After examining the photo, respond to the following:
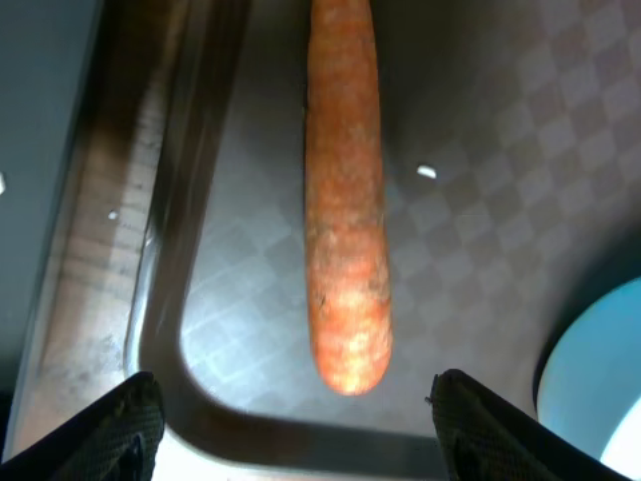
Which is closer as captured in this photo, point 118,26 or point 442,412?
point 442,412

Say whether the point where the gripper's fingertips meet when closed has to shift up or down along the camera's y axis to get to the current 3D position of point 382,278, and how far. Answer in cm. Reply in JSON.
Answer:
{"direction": "up", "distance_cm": 2.3}

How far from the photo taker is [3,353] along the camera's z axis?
0.14 m

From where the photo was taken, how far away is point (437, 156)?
145 mm

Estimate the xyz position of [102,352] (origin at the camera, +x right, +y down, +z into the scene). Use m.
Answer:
(-0.076, 0.039, 0.146)

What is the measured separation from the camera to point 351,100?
0.12 metres

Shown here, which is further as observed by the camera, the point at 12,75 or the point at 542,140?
the point at 542,140

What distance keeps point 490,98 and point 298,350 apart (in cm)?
10.8

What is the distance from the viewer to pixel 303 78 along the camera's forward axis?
0.13 metres

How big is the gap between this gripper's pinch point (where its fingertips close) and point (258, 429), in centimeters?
8.1

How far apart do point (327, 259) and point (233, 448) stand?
0.08m

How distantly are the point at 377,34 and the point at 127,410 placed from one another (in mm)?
118

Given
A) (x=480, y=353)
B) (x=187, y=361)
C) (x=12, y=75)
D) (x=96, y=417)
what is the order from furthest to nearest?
(x=480, y=353)
(x=187, y=361)
(x=12, y=75)
(x=96, y=417)

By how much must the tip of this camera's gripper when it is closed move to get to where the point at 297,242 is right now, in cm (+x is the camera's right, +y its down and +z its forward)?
(-0.1, -3.3, 5.0)

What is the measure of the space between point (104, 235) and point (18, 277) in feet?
0.10

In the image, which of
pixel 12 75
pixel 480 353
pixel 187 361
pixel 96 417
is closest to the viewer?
pixel 96 417

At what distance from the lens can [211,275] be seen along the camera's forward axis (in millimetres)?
142

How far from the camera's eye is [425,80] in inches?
5.37

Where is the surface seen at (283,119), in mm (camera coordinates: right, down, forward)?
(-11, -37, 131)

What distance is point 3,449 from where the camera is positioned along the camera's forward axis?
136 mm

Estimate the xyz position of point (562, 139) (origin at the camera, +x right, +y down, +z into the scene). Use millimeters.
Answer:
(83, -35, 153)

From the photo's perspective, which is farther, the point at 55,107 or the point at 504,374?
the point at 504,374

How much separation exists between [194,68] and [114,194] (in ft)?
0.15

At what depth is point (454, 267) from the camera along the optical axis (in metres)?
0.16

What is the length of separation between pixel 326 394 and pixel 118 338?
8.0cm

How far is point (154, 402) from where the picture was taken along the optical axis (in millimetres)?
96

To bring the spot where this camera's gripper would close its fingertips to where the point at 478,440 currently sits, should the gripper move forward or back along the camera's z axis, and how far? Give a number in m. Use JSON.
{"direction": "back", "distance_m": 0.024}
